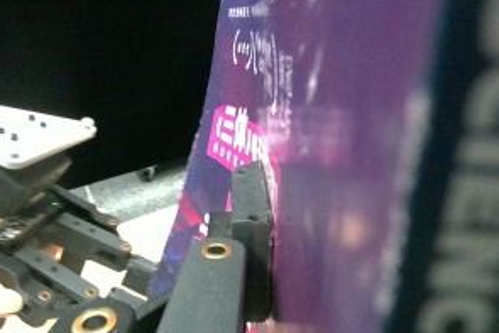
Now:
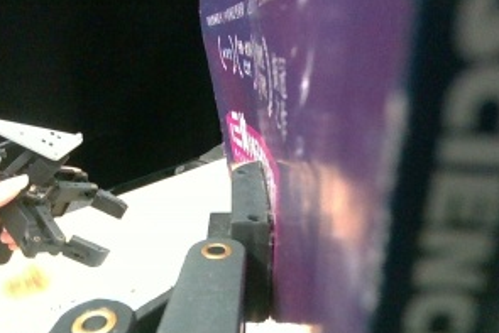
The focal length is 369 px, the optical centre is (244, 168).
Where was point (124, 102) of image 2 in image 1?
[174, 73]
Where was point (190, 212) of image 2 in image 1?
hidden
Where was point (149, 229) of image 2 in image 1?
hidden
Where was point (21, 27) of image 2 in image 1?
out of view
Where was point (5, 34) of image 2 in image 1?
out of view
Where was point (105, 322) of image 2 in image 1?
on the gripper
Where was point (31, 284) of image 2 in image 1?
out of view
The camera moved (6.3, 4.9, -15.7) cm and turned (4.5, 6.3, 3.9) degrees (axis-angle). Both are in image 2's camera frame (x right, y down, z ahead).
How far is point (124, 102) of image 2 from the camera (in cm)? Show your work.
In image 1: (174, 73)
Lens distortion: small
Without the rotation = (174, 73) rotated by (-4.5, -6.3, -3.9) degrees = (127, 108)
Disparity in y = 108 - 102 = 6 px, too small to triangulate
Estimated depth ≈ 146.4 cm
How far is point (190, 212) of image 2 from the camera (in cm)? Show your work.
In image 1: hidden, so can't triangulate
Estimated depth ≈ 53.1 cm
